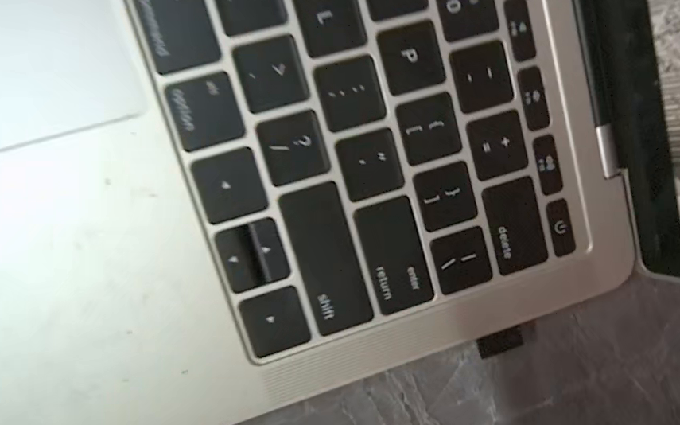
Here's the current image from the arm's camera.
Could you estimate how far the wireless mouse receiver at pixel (504, 339) is from the camera? (in inches) Use a full sentence. -> From the viewpoint of this photo, the wireless mouse receiver at pixel (504, 339) is 6.5 inches away.
What's the camera depth reading for the spot at (455, 52)? (in inches) Use a full sentence. -> Along the camera's viewing axis, the spot at (455, 52) is 5.8 inches out.
What's the depth of the spot at (577, 413) in this frame? (in inches) Use a full sentence. -> The distance between the lens and the spot at (577, 413) is 6.9 inches.
Camera-wise, the spot at (667, 419) or the spot at (233, 5), which is closer? Use a full sentence. -> Checking the spot at (667, 419) against the spot at (233, 5), the one with less depth is the spot at (233, 5).
For this image, is the spot at (134, 328) less than 10 inches away from the camera? Return a boolean. -> True
How much distance lies between the spot at (455, 52) and the wireless mouse receiver at pixel (504, 339), point to point? (in inches) Use a full sentence. -> A string stretched from the spot at (455, 52) to the wireless mouse receiver at pixel (504, 339) would measure 3.3 inches.
Say how far the spot at (667, 419) is from the spot at (577, 413). (in inches) Use a full sentence. -> A straight line from the spot at (667, 419) to the spot at (577, 413) would be 1.4 inches long.
What's the depth of the spot at (651, 391) in this frame? (in inches) Use a full sentence. -> Looking through the camera, the spot at (651, 391) is about 6.8 inches away.
